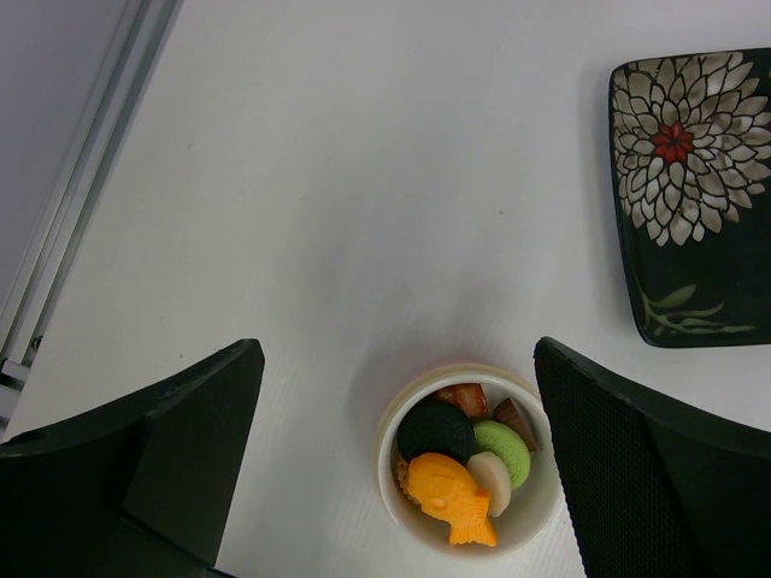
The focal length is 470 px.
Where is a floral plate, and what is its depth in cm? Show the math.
Location: (689, 114)
Endpoints: (690, 55), (690, 346)
Size in the image = 346 − 55 = 291 px
True size ≈ 19.3 cm
Distance = focal length × true size ÷ size in the image = 470 × 19.3 ÷ 291 = 31.2 cm
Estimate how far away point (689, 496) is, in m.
0.068
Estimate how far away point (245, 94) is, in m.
0.336
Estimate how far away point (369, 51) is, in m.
0.336
